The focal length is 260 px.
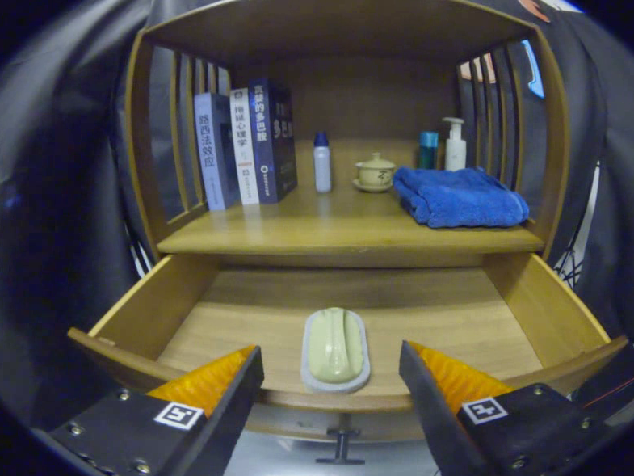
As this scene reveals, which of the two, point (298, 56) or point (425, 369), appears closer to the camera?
point (425, 369)

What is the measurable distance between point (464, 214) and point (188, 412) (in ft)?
1.132

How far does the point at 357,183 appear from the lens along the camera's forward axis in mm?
518

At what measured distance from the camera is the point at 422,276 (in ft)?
1.354

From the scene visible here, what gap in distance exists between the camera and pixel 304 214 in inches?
15.86

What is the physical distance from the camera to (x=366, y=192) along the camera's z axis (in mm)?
516

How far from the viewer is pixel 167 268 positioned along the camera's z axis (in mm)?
322

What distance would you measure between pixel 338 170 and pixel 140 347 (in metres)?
0.551

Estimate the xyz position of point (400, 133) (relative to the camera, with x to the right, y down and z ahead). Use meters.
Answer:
(0.187, -0.276, 0.540)

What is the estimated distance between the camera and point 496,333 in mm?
268

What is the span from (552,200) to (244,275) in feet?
1.638

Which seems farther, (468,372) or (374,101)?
(374,101)

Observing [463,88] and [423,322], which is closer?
[423,322]

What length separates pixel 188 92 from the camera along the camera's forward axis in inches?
13.92

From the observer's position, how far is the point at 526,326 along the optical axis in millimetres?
253

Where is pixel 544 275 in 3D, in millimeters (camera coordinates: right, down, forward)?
(283, 49, 235)

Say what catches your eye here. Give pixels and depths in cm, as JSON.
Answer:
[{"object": "green sponge brush", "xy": [336, 350], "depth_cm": 25.9}, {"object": "wooden drawer", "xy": [536, 304], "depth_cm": 24.3}, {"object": "folded blue towel", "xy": [459, 197], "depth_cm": 30.1}, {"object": "teal bottle", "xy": [428, 149], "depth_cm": 47.1}, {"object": "small white bottle", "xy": [322, 162], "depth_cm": 49.5}, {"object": "saucer", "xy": [374, 189], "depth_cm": 49.3}]

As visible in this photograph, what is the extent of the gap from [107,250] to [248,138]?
510 mm
